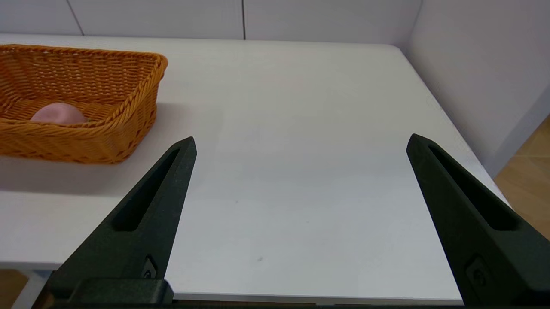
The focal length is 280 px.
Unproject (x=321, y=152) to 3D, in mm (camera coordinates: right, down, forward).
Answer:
(89, -14, 347)

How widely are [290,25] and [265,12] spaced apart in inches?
2.43

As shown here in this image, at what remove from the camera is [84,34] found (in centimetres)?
60.6

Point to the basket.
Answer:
[107, 142]

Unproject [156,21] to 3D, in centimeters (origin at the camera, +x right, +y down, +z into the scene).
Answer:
(-20.7, -31.5, 59.2)

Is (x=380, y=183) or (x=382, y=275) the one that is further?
(x=380, y=183)

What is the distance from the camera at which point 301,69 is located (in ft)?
1.677

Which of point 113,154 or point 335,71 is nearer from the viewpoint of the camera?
point 113,154

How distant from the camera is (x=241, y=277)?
231mm

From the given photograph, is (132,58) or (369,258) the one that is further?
(132,58)

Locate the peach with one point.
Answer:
(58, 114)

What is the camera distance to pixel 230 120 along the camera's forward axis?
0.386 meters

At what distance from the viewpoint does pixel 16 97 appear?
1.344ft

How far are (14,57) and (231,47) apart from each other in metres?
0.371

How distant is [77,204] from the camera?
0.276m

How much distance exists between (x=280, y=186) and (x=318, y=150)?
8.2 centimetres

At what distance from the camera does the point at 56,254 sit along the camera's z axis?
237 millimetres

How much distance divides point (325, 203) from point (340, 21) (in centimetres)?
47.6

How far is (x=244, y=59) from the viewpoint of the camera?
1.742ft
